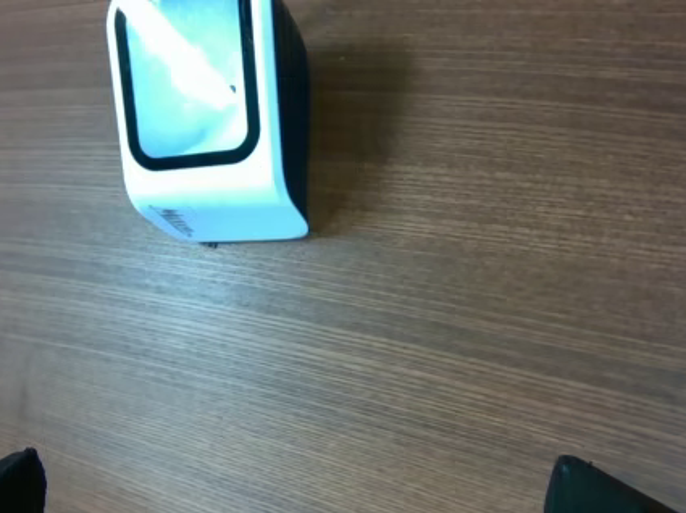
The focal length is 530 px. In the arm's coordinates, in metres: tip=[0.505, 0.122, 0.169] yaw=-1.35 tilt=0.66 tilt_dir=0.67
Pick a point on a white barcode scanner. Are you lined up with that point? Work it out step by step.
White barcode scanner: pixel (209, 55)
Where the gripper would land if lowered vertically: (413, 412)
Gap right in the image ≈ -0.077 m
Gap up in the image ≈ 0.162 m
Image right, in the arm's axes = (cos(yaw), sin(yaw)) = (cos(-1.35), sin(-1.35)) = (0.219, -0.976)
Image up, in the arm's axes = (-sin(yaw), cos(yaw)) = (0.976, 0.219)
Move = gap right × image right + gap up × image up = -0.077 × (0.219, -0.976) + 0.162 × (0.976, 0.219) = (0.141, 0.111) m
Goal = tip + move = (0.505, 0.122) + (0.141, 0.111) = (0.646, 0.233) m
Distance to move = √(0.141² + 0.111²) = 0.179 m
Lined up (within 0.02 m)? 0.179 ≥ 0.02, so no
